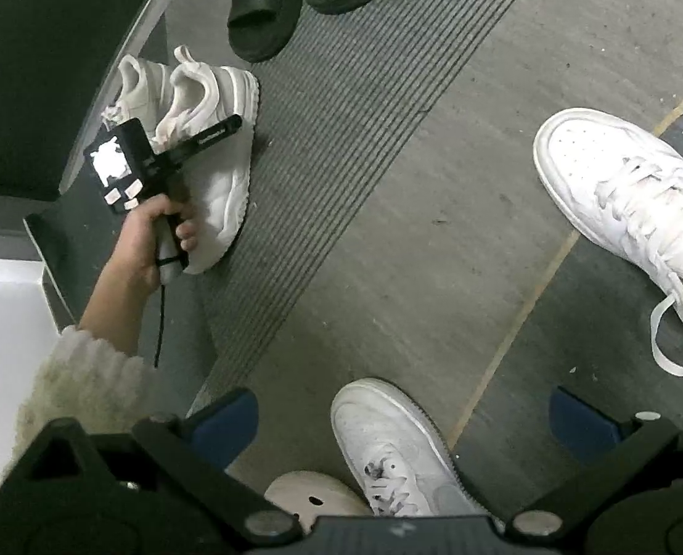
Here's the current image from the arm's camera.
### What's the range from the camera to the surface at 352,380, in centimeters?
49.8 cm.

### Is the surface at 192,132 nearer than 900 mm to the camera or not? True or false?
True.

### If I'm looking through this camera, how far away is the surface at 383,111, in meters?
0.488 m.

